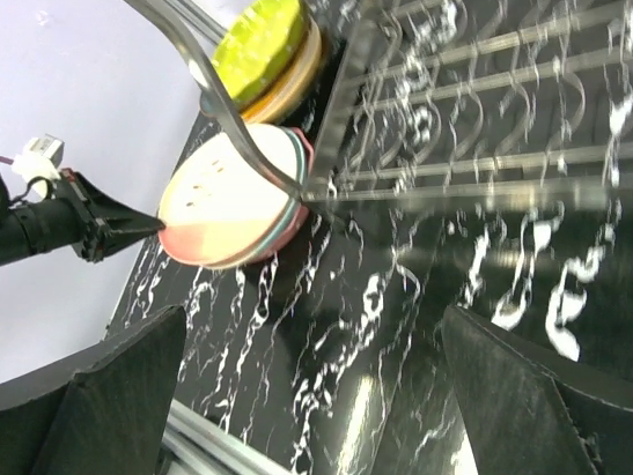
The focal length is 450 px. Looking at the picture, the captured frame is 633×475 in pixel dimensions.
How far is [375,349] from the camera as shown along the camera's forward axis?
1.355 ft

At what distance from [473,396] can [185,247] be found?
49.1 cm

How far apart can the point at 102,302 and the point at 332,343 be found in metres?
0.598

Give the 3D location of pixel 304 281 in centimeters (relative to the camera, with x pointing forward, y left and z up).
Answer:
(50.9, 1.3, -5.0)

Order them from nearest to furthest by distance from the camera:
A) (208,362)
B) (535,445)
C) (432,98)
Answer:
(535,445) → (432,98) → (208,362)

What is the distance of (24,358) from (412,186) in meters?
0.734

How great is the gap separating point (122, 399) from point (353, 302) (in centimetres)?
36.4

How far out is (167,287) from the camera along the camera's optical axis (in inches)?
27.79

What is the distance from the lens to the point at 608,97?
36.2 cm

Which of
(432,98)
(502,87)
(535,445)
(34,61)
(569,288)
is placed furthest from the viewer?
(34,61)

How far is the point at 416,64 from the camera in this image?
1.733ft

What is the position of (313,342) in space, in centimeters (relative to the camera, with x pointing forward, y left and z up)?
(46.6, 0.4, -10.9)

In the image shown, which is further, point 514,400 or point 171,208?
point 171,208

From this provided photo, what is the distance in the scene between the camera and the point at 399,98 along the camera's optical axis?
20.53 inches

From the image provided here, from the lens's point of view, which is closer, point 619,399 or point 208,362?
point 619,399

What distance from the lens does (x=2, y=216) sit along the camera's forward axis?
47.1cm

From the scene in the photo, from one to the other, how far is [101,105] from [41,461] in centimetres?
89.5

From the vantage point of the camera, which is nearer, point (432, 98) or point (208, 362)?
point (432, 98)

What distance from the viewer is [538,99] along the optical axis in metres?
0.403

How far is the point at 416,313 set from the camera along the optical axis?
40.0cm

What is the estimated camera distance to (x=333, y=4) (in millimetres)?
707

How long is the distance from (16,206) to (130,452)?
1.623 feet

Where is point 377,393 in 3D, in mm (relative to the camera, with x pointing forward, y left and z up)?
(394, -54, -138)
